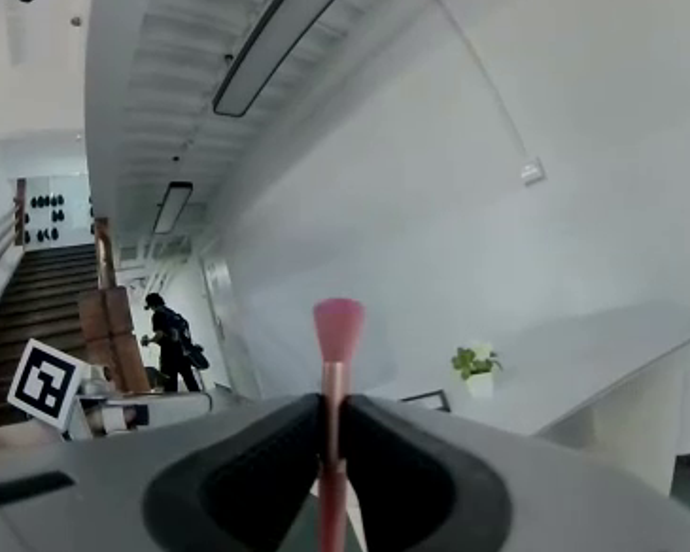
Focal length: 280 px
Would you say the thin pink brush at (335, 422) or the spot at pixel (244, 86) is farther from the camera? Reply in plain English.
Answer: It would be the spot at pixel (244, 86).
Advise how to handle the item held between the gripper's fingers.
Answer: Grip gently by the handle
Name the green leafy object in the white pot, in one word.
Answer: Plant
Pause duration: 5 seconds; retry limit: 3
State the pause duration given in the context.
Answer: 5 seconds
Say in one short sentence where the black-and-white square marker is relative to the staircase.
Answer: The marker is in front of the lower part of the staircase.
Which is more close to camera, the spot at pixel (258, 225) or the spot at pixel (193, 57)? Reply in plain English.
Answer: The spot at pixel (193, 57) is the nearer one.
